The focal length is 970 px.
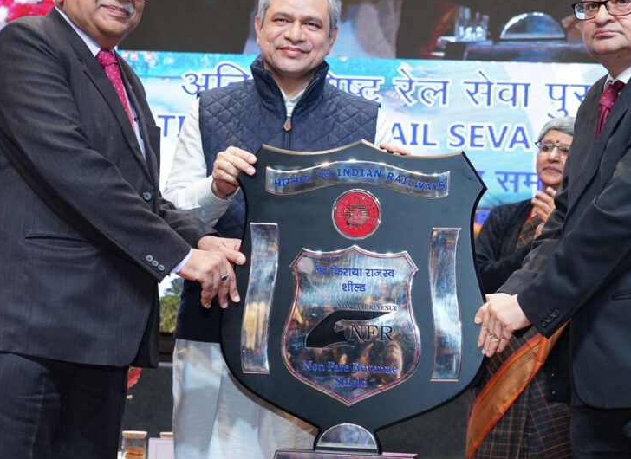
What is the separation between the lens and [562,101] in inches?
170

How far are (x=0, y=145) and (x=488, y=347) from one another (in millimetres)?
1188

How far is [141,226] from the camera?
216 centimetres

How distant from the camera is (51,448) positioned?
2.26 metres

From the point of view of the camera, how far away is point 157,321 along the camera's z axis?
7.75 feet

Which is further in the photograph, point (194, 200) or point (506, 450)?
point (506, 450)

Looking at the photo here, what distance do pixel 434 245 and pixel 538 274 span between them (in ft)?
0.87

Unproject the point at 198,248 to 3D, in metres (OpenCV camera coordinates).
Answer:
(-0.28, 0.05, 2.33)

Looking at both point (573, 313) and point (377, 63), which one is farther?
point (377, 63)

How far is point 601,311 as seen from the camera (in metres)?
2.20

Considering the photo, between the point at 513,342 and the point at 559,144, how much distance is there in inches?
30.3

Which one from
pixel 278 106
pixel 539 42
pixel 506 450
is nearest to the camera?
pixel 278 106

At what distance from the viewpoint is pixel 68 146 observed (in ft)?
6.94

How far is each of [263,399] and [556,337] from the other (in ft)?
4.18

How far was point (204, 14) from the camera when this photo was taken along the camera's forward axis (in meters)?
4.43

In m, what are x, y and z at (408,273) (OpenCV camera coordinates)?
(0.21, 0.10, 2.19)

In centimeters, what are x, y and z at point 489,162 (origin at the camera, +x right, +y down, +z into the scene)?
(78, -30, 436)

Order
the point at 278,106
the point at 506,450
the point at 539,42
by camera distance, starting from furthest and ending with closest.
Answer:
the point at 539,42 → the point at 506,450 → the point at 278,106

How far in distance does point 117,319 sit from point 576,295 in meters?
1.03

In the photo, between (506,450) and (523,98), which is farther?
(523,98)

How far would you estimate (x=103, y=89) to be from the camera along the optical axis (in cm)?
229

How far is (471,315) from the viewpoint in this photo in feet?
7.16

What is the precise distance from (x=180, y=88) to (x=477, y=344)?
8.66 ft
